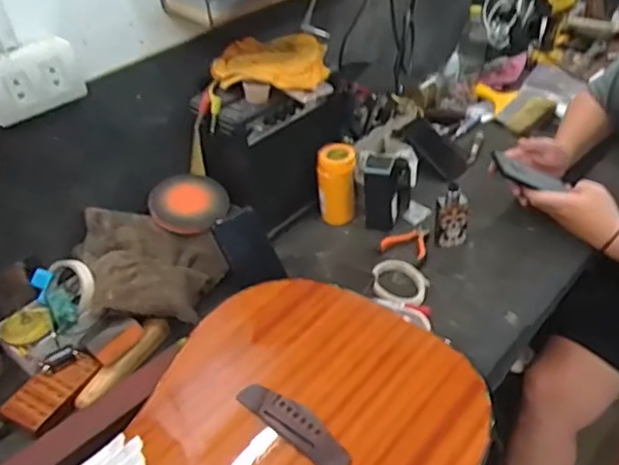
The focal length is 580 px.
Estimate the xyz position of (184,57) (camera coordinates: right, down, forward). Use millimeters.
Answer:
(-205, -287, 964)

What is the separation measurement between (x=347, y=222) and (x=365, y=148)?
185 mm

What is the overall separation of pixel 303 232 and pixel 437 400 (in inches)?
19.08

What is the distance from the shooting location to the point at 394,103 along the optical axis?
126.3 centimetres

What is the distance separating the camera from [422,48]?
4.774 ft

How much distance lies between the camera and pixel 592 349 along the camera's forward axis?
3.629ft

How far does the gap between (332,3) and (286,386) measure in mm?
756

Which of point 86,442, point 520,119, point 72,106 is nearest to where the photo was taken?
point 86,442

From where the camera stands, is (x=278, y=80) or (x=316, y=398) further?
(x=278, y=80)

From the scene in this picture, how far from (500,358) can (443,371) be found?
211mm

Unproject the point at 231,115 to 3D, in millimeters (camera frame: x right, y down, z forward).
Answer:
(-119, -180, 896)

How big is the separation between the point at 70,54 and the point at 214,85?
0.727ft

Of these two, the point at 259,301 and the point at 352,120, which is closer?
the point at 259,301

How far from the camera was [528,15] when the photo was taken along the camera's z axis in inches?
56.39

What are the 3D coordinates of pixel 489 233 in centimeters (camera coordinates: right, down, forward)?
(32.5, 0.2, 102.7)

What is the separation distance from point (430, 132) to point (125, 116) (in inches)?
24.27

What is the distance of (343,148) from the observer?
1035mm

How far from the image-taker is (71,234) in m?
0.95

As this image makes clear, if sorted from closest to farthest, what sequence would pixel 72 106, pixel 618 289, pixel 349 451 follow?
1. pixel 349 451
2. pixel 72 106
3. pixel 618 289

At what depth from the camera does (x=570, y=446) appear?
1.12m

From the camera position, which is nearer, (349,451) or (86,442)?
(349,451)

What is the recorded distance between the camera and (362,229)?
3.521ft

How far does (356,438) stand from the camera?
603 mm
